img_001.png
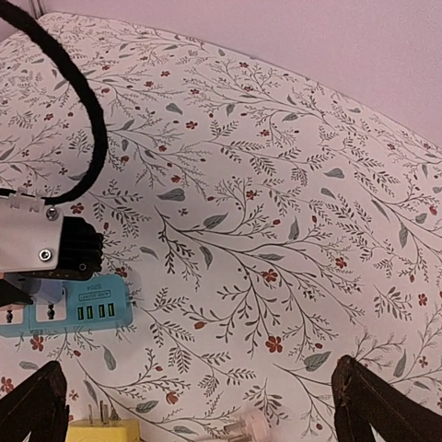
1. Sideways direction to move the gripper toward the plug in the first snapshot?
Left
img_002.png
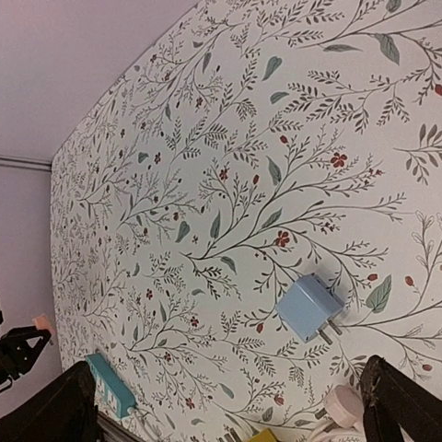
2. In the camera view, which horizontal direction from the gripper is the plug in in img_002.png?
Right
